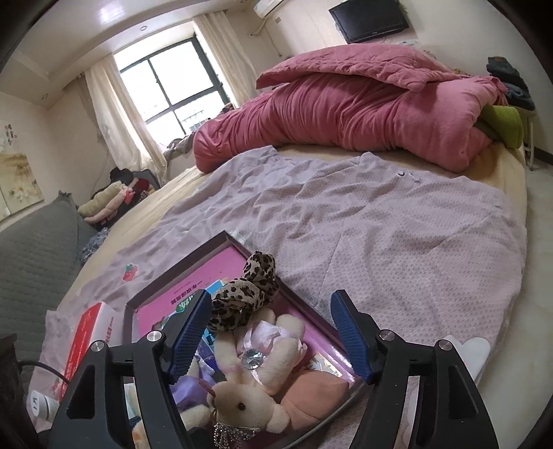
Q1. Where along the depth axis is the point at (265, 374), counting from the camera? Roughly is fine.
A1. 4 in

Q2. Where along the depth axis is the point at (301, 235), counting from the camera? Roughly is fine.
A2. 11 in

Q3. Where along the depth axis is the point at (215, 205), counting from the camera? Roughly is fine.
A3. 21 in

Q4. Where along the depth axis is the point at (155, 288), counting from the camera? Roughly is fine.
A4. 12 in

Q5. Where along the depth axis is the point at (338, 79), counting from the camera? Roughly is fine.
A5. 16 in

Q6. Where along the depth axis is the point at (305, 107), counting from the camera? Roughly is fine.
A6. 21 in

